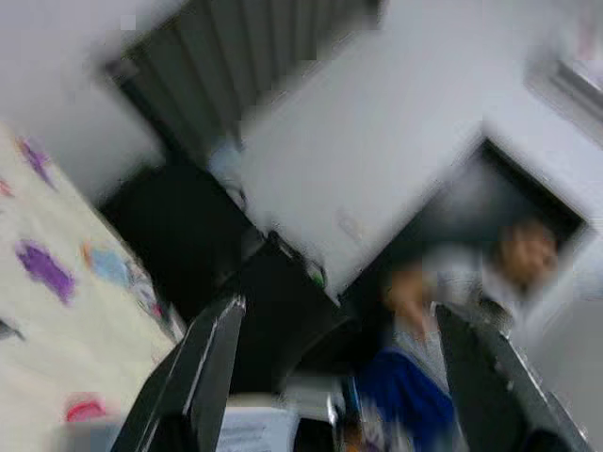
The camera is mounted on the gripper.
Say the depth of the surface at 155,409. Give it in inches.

3

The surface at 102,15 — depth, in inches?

36

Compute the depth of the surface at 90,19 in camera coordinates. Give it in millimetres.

895

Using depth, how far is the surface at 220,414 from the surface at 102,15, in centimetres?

108

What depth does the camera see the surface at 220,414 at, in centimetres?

9

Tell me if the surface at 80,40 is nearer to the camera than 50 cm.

No

